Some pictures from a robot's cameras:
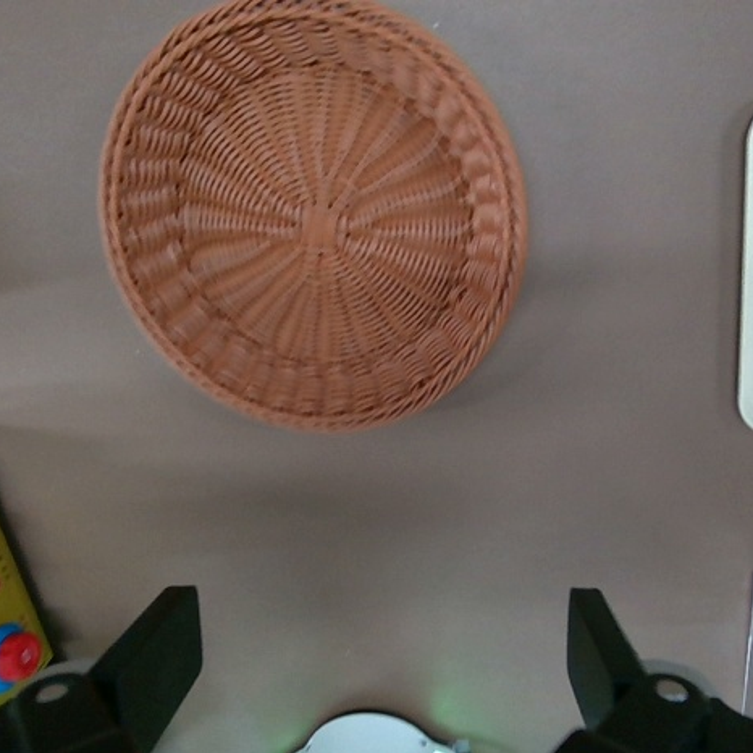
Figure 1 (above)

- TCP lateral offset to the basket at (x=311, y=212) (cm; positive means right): -7.8
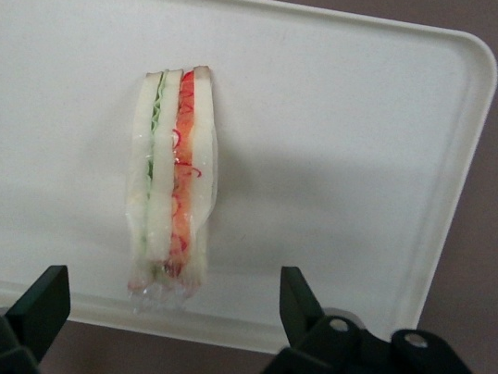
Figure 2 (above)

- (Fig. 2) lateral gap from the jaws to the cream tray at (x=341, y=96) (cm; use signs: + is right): +11.1
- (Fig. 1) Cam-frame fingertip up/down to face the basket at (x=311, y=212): up
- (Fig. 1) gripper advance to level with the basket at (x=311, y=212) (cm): 32.7
